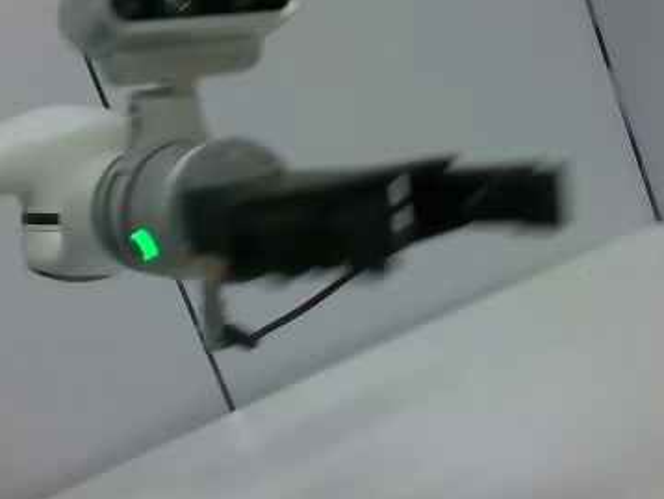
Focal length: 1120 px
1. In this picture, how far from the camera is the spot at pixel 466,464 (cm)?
67.3 centimetres
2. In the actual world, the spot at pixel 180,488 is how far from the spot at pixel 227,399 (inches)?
5.5 inches
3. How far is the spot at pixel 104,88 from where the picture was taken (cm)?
85.6 centimetres
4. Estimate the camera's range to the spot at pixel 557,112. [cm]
95.2 centimetres
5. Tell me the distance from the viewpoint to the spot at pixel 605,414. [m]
0.671 metres
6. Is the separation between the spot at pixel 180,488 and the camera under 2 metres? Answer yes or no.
yes
